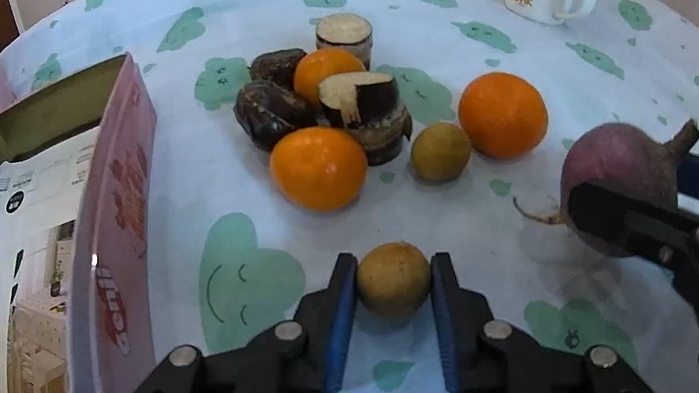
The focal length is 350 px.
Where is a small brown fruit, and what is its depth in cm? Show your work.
Location: (394, 280)
Edges: (357, 280), (430, 280)
Size in the image = 430 − 357 = 73 px
Real size ≈ 2.3 cm
Distance from the camera = focal length × real size / size in the image = 350 × 2.3 / 73 = 11.0 cm
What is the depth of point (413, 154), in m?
0.159
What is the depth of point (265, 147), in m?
0.151
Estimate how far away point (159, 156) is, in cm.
16.7
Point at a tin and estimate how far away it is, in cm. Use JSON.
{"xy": [111, 242], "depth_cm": 9.7}
